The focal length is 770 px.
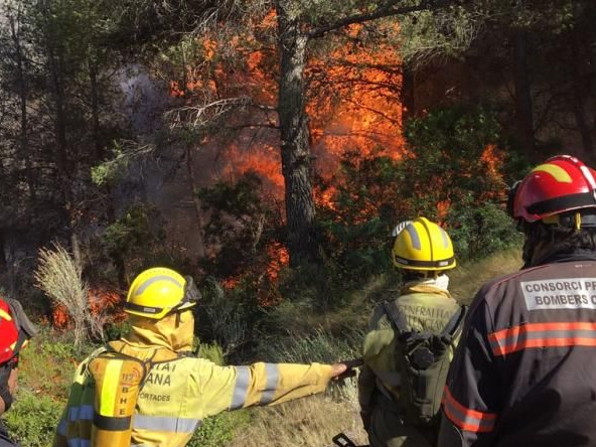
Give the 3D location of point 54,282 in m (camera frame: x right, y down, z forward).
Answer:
(-4.76, 1.16, 14.84)

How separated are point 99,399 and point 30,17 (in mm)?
16487

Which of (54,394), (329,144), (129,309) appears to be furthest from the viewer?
(329,144)

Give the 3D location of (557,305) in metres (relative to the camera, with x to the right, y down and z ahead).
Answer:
(0.63, 0.20, 1.95)

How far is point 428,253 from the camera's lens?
11.1 ft

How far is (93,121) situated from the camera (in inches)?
818

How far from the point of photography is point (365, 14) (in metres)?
12.9

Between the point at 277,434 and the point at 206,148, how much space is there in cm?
1927

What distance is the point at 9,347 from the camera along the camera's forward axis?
2.21 meters

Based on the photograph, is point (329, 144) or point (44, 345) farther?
point (329, 144)

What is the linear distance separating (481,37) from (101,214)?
10465 mm

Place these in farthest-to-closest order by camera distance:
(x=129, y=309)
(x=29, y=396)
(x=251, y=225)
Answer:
(x=251, y=225)
(x=29, y=396)
(x=129, y=309)

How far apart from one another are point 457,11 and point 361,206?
4.06 metres

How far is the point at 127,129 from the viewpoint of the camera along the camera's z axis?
68.8ft

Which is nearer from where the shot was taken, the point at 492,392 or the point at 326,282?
the point at 492,392

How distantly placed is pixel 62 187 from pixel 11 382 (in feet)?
59.4

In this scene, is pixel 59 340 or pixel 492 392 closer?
pixel 492 392

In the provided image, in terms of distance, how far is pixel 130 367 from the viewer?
9.37 feet

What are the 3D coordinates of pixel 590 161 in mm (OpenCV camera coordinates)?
(6608, -1424, 17938)

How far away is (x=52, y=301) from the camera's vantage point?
18.3m

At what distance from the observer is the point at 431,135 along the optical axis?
15.4 meters

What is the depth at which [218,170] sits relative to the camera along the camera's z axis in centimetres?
2441

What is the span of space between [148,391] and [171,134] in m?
11.4
